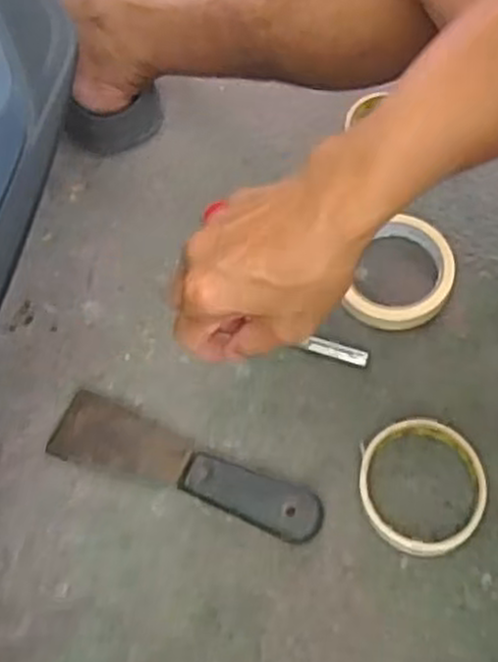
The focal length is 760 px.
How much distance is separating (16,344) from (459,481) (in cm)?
34.6

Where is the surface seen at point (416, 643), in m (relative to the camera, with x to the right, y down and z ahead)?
(0.107, 0.187, 0.508)

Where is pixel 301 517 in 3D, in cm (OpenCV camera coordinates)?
(3.7, 11.7, 53.3)

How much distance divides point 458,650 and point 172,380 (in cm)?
26.1

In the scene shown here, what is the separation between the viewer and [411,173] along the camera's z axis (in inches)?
14.02

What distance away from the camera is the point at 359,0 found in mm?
494

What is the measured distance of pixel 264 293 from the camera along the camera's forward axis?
395 millimetres

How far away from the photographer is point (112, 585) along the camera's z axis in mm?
544

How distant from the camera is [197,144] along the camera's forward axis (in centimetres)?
70.6

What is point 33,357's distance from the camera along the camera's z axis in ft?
2.021

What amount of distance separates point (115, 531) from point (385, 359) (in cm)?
22.0

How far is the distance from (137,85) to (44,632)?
1.358ft

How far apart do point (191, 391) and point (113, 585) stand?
0.130 metres

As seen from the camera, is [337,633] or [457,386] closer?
[337,633]

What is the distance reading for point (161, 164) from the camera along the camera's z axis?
0.693 meters

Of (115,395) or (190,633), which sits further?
(115,395)

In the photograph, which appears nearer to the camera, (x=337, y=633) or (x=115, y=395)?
(x=337, y=633)

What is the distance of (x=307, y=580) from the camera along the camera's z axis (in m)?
0.533

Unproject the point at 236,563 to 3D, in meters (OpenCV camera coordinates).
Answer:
(-0.005, 0.145, 0.539)

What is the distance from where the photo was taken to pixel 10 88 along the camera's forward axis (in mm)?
434

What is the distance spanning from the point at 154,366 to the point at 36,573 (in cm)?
15.0
